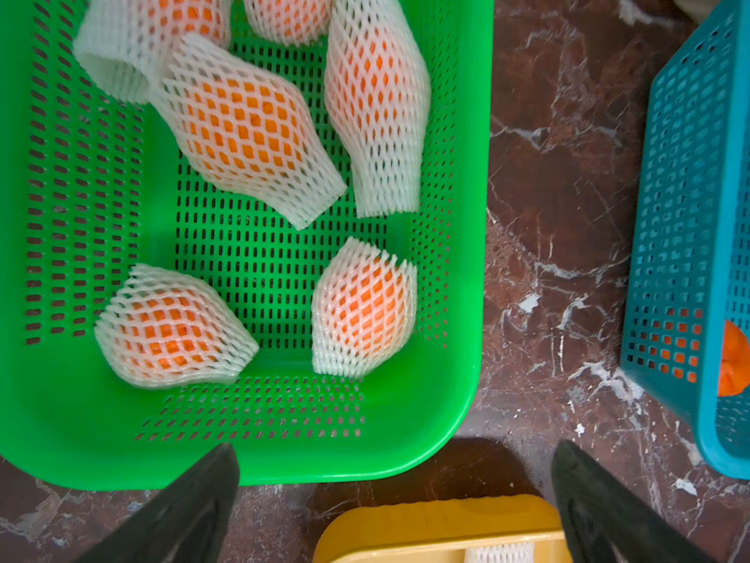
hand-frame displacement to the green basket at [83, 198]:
192 mm to the left, 42 mm up, 134 mm forward
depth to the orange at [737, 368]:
239 mm
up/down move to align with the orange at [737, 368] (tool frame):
76 mm down
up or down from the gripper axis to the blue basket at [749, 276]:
down
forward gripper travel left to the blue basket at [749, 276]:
228 mm
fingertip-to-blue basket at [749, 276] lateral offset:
368 mm to the right
